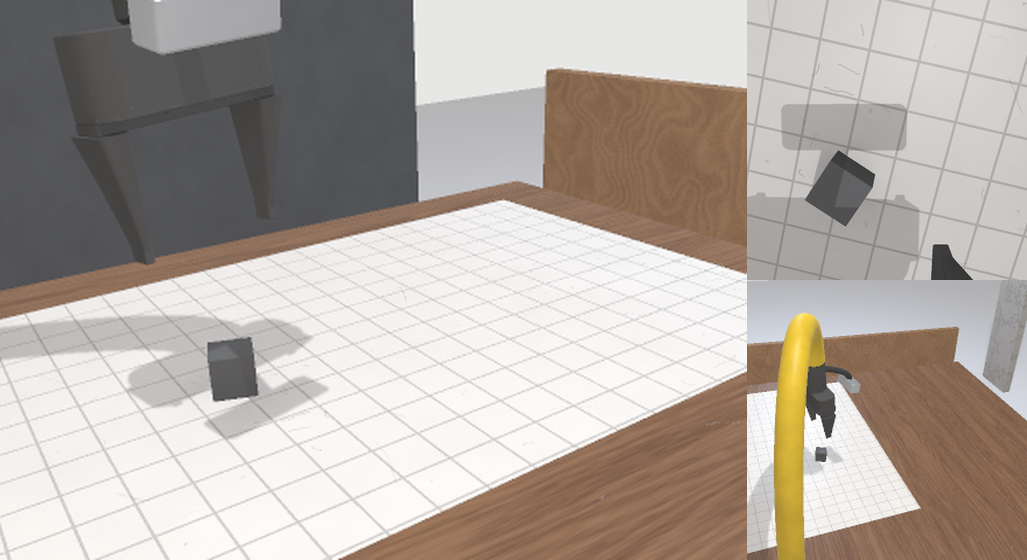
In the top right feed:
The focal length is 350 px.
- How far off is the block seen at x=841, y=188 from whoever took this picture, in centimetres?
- 19.1 centimetres
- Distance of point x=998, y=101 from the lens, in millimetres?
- 208 millimetres
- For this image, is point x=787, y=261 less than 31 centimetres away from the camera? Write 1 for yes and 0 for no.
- 1
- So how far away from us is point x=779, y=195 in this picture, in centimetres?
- 22.1 centimetres
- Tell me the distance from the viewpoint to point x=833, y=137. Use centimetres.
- 21.4 centimetres
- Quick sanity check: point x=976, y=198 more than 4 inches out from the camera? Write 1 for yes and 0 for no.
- 1
